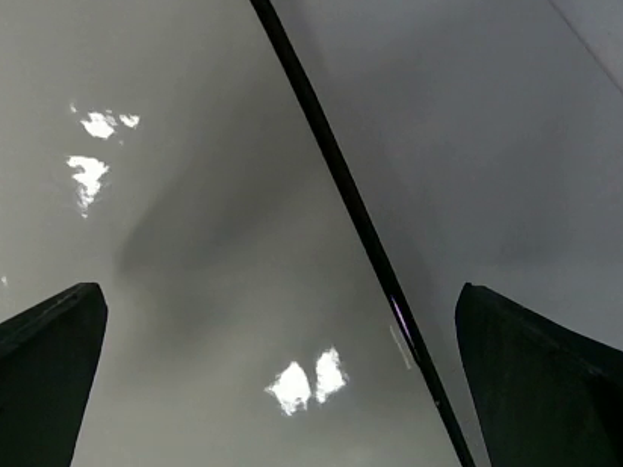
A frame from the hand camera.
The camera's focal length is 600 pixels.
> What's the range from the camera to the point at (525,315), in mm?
about 119 mm
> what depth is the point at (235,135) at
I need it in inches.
about 5.9 in
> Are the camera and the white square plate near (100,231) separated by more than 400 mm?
no
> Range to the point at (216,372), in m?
about 0.174 m
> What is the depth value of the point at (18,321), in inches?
about 4.4 in
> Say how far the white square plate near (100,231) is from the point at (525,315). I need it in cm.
about 10.7 cm
